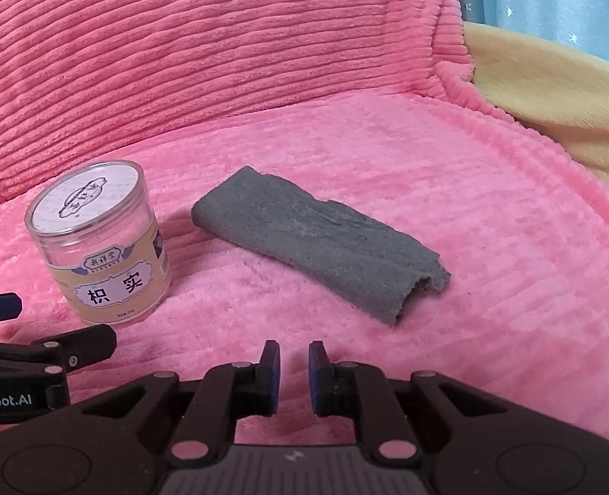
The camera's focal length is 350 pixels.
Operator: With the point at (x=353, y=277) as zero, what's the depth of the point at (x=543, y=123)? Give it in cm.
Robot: 18.1 cm
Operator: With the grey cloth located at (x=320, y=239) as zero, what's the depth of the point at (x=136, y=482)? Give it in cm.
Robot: -19.3 cm
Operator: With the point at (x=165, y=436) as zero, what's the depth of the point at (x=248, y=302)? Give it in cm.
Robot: 15.4 cm
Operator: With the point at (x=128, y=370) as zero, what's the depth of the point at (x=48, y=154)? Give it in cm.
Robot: 20.3 cm
